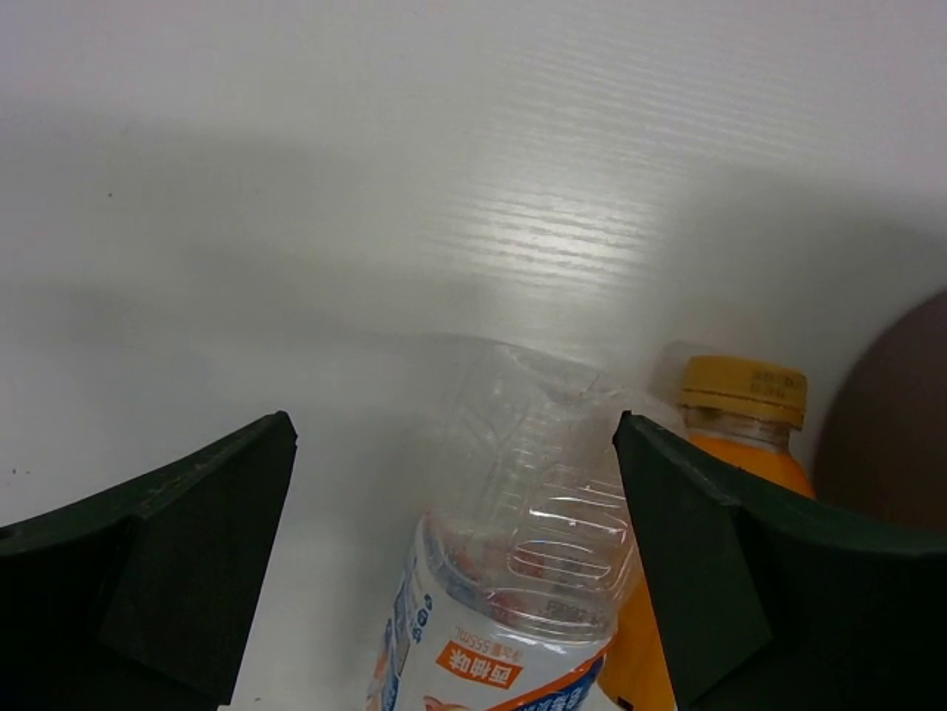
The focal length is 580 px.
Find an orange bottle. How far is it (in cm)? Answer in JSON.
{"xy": [742, 406], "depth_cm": 19.0}
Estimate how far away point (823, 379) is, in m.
0.227
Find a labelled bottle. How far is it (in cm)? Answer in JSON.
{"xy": [500, 622], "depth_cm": 16.6}
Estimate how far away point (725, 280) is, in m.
0.214
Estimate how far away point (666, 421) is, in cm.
21.7
